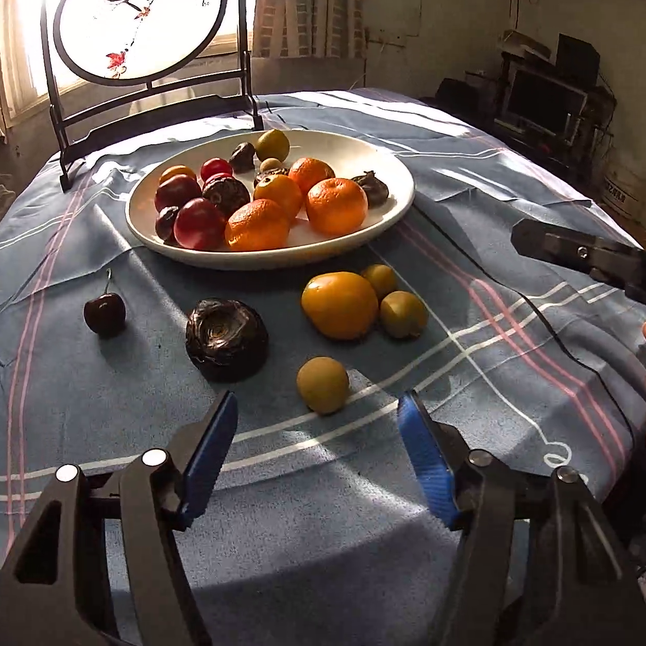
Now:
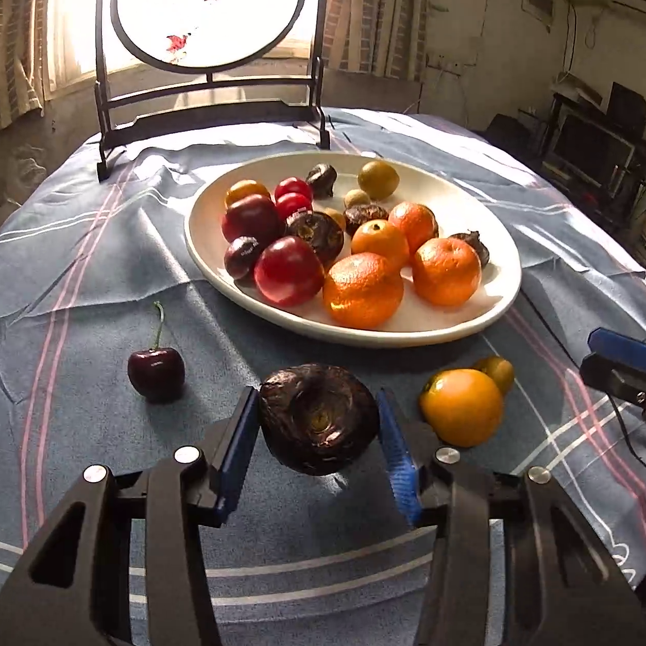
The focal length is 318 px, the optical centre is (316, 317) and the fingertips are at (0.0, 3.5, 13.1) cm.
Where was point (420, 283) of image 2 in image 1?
[312, 218]
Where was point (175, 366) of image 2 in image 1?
[117, 306]
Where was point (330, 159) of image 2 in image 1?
[250, 138]
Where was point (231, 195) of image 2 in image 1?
[162, 179]
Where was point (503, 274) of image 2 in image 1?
[398, 202]
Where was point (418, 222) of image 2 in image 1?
[309, 171]
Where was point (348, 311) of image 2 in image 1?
[240, 243]
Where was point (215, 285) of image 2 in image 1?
[149, 247]
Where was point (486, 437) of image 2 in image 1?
[363, 329]
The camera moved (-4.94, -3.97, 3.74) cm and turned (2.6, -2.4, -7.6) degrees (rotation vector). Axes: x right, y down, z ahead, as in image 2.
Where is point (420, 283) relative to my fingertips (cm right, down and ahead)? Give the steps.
Same point in image 1: (312, 218)
Lens distortion: small
Without the rotation = (312, 218) rotated by (-2.6, 2.4, 7.6) degrees = (337, 235)
Disparity in x = 337 − 420 = -83 px
Pixels from centre = 337 − 316 = 21 px
Depth = (focal length × move right − pixels from centre × move ahead) ÷ disparity = (318 × (-4.94) − 21 × 3.74) ÷ (-83) = (-1570.92 − 78.54) ÷ (-83) = -1649.46 ÷ (-83) = 19.9 cm
Right of the camera ≈ 6.8 cm
Down from the camera ≈ -2.2 cm
Offset = (right, down, depth) − fingertips = (6.8, -2.2, 19.9) − (0.0, 3.5, 13.1) = (6.8, -5.7, 6.8) cm
Between the fingers? no
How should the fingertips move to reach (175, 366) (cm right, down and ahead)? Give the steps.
Same point in image 1: (117, 306)
Lens distortion: too large to triangulate
Depth ≈ 14.0 cm
Right of the camera ≈ -6.8 cm
Down from the camera ≈ 2.4 cm
Offset = (right, down, depth) − fingertips = (-6.8, 2.4, 14.0) − (0.0, 3.5, 13.1) = (-6.8, -1.1, 0.9) cm
Between the fingers? no
